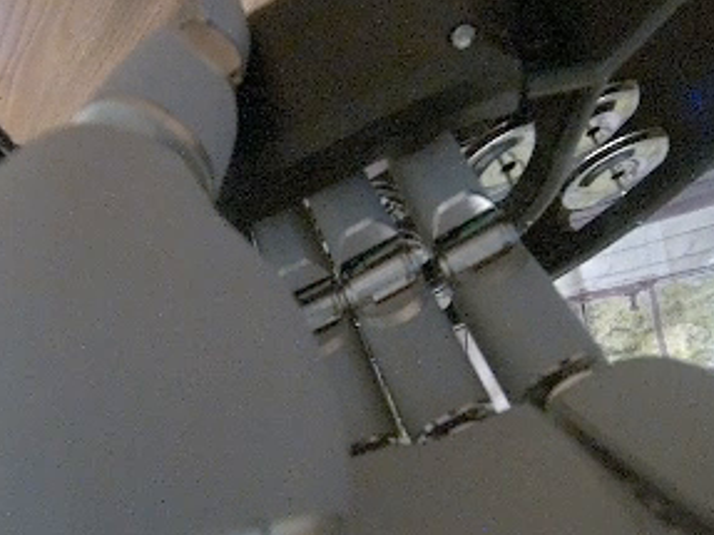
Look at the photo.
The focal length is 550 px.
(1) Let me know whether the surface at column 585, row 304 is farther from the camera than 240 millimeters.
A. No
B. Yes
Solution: B.
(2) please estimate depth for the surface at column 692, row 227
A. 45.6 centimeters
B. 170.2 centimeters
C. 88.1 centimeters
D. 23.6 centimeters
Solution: A.
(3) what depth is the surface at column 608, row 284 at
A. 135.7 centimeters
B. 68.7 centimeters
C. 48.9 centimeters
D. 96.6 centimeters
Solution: C.
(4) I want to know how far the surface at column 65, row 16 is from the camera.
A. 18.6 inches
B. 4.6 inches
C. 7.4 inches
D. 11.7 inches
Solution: D.
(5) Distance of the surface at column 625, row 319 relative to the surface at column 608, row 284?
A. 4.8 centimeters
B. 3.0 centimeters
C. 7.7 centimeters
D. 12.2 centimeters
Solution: B.
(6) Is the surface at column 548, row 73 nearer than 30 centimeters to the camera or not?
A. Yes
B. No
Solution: A.
